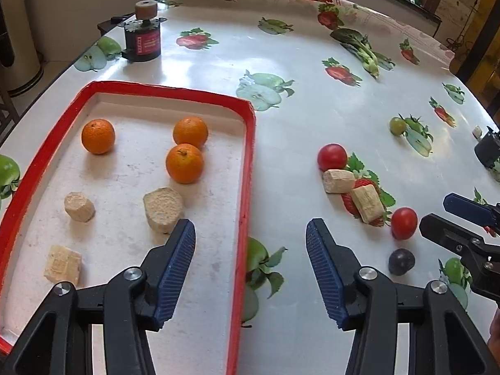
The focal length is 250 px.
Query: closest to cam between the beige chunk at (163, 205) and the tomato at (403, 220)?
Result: Looks like the beige chunk.
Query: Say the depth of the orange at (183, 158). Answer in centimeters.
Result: 21.3 cm or so.
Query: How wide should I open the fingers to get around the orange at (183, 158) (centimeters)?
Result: Approximately 3.3 cm.
